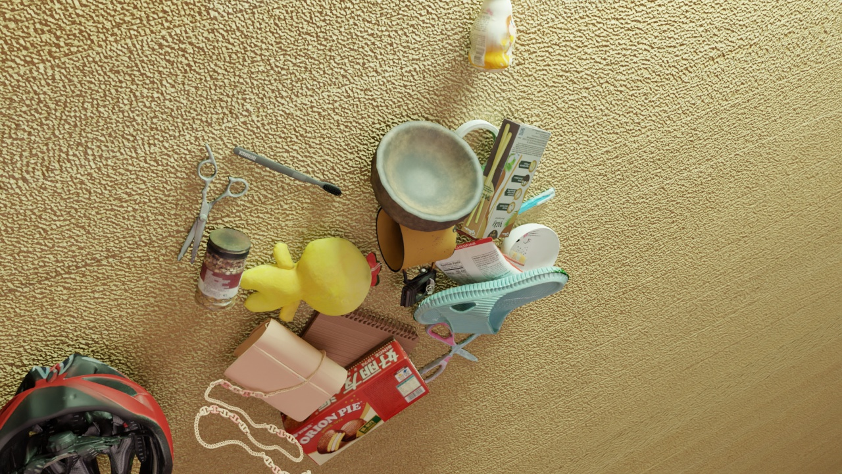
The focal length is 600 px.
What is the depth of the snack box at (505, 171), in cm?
96.2
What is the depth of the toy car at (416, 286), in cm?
100.3
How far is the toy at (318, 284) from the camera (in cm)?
89.5
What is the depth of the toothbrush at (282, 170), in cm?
83.5
